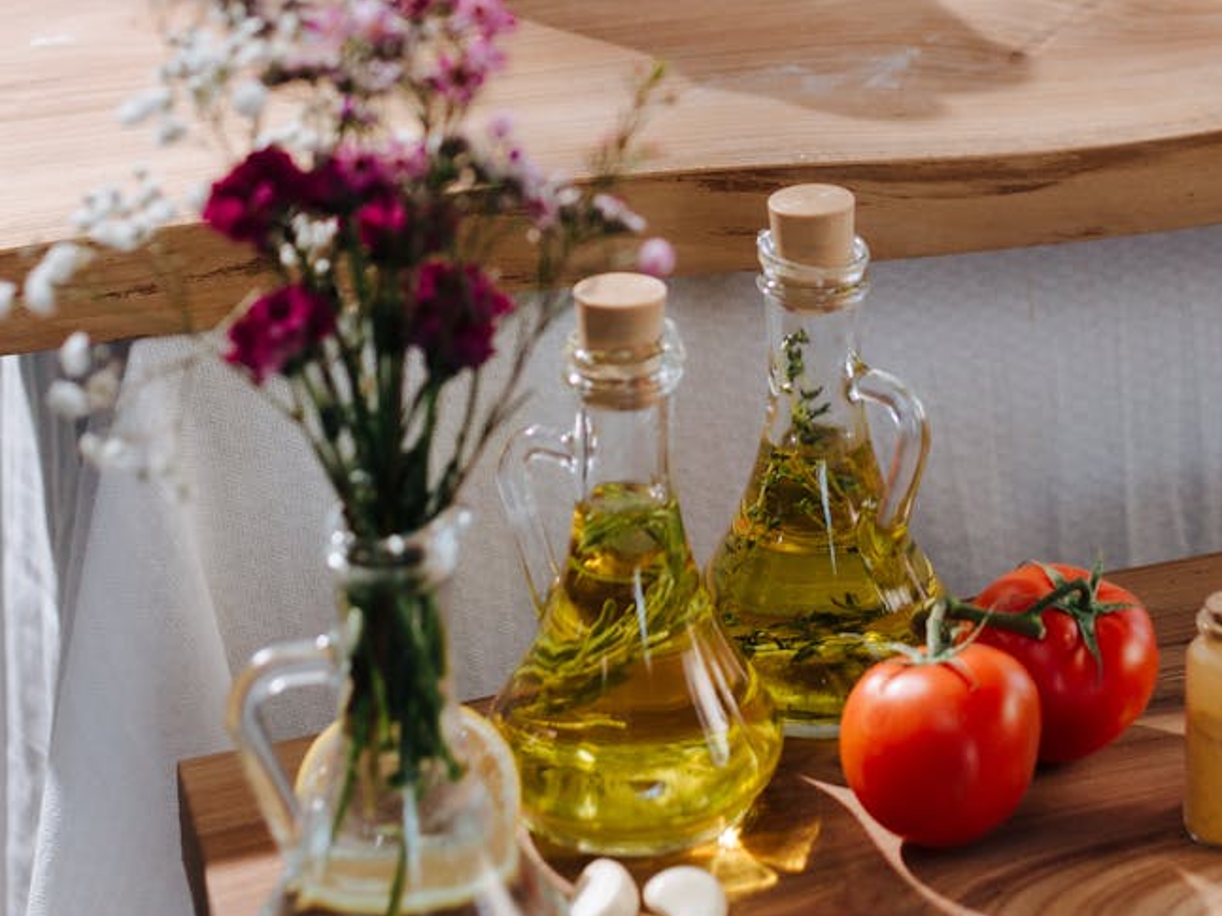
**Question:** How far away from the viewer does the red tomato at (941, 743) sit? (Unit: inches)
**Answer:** 48.0 in

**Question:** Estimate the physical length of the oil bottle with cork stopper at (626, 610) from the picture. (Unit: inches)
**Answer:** 7.3 in

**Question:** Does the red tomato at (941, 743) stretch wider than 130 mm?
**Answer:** No

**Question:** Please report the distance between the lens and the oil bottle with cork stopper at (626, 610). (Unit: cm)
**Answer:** 122.6 cm

